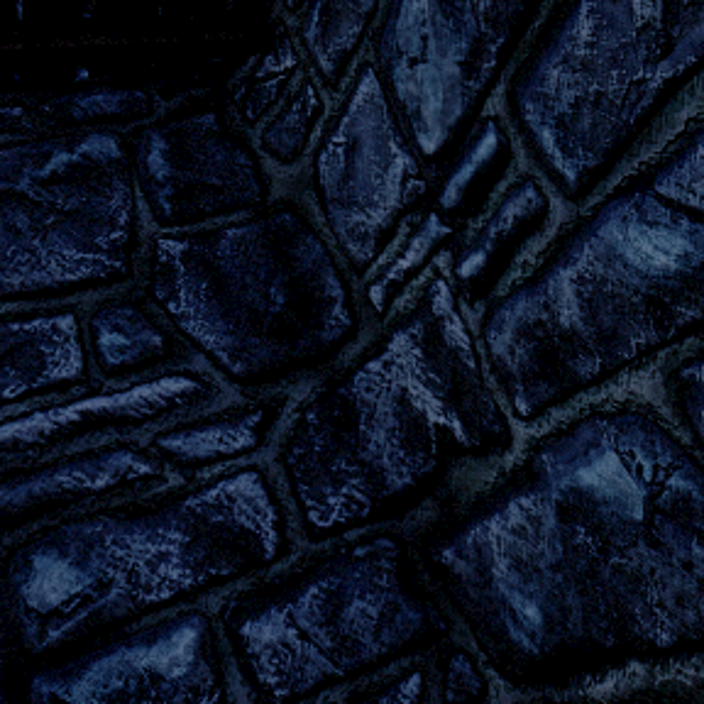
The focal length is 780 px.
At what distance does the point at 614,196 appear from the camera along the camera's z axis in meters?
1.93

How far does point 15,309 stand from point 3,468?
0.62 meters

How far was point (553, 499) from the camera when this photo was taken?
97.2 inches

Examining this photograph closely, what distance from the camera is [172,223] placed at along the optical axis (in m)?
3.52

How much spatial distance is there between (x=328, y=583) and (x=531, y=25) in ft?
6.97

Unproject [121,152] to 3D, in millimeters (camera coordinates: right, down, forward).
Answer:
(-1098, -955, 3571)

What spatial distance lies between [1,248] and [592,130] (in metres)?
2.43

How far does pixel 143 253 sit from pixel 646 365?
87.1 inches

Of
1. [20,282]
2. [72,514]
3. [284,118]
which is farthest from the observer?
[284,118]

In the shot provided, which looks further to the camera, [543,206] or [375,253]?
[375,253]

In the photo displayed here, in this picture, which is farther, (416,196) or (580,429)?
(416,196)

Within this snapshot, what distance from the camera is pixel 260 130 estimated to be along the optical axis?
141 inches

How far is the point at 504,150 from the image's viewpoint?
223 centimetres

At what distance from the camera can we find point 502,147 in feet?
7.34

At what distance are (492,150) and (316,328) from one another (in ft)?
4.43

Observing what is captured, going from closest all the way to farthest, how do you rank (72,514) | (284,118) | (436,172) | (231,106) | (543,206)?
(543,206), (436,172), (72,514), (284,118), (231,106)

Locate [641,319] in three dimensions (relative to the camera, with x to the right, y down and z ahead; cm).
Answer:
(71, -10, 198)

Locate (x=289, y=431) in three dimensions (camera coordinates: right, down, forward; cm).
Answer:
(-25, 29, 330)

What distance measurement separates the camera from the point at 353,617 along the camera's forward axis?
311cm

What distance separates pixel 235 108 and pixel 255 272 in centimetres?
87

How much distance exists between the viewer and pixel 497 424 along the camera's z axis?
262 cm

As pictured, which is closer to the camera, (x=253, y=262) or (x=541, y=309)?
(x=541, y=309)

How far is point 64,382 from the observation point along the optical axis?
3.08 m
